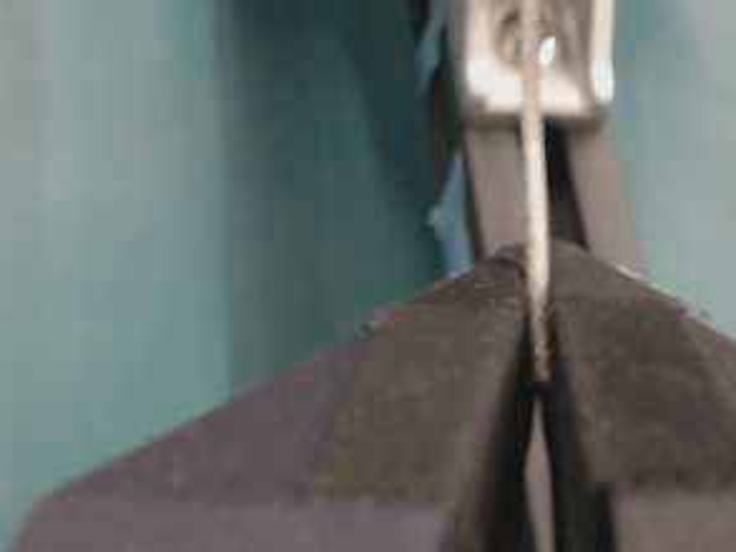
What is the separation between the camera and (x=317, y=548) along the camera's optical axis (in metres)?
0.066

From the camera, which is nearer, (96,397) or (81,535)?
(81,535)

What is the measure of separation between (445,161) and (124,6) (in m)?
0.070

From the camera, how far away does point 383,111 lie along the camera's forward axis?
0.245m

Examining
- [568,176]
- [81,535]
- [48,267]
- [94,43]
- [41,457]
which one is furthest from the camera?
[94,43]

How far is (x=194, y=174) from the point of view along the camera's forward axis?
9.23 inches

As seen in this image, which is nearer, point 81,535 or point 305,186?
point 81,535

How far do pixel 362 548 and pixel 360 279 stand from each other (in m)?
0.162

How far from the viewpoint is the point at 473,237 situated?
0.195m

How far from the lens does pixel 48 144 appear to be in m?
0.234

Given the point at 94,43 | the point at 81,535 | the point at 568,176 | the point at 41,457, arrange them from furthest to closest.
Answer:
the point at 94,43, the point at 568,176, the point at 41,457, the point at 81,535

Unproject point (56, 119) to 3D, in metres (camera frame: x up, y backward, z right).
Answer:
(0.023, -0.237, -0.045)

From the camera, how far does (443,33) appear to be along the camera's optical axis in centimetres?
21.3

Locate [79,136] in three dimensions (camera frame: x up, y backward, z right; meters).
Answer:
(0.020, -0.236, -0.042)

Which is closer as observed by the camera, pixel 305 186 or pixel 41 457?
pixel 41 457

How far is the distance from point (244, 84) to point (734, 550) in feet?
0.620

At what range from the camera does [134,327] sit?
15.5 centimetres

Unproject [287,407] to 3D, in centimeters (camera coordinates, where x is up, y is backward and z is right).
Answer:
(-0.7, -8.7, -0.4)

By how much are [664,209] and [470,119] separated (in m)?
0.055

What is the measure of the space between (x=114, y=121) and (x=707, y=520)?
0.183m

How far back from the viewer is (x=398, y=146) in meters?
0.242

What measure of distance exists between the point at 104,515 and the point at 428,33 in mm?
159

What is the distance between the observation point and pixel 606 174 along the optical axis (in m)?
0.198
